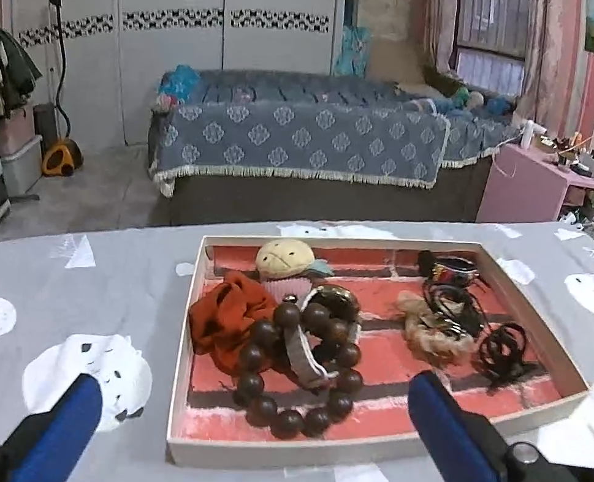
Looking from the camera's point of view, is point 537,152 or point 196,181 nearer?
point 196,181

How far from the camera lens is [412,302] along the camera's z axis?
338 mm

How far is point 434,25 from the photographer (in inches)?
117.94

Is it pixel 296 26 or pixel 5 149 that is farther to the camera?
pixel 296 26

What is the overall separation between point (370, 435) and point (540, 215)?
1.811 meters

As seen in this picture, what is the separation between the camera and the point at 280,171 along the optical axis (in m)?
1.556

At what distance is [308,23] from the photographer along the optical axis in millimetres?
3069

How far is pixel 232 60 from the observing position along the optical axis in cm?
307.8

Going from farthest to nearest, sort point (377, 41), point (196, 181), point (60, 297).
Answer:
1. point (377, 41)
2. point (196, 181)
3. point (60, 297)

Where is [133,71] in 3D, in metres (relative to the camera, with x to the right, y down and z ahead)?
(-1.383, -1.517, 2.861)

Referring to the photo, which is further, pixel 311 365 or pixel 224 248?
pixel 224 248

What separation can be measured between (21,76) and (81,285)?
2.228 metres

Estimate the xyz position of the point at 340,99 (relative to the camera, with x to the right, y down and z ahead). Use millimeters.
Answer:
(331, -1021, 2593)

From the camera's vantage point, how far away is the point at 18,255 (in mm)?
363

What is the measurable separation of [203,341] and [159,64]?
3289 mm

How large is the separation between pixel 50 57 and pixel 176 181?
2.405 m

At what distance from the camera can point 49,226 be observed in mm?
1872

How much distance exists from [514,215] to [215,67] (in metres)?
2.668

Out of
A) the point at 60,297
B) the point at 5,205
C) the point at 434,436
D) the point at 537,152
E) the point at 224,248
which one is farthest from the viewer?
the point at 5,205

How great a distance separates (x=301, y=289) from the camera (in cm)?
34.0

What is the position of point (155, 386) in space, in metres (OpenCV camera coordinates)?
(-0.104, 0.108, 0.252)

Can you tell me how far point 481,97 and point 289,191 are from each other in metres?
2.120

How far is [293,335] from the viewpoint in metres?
0.264
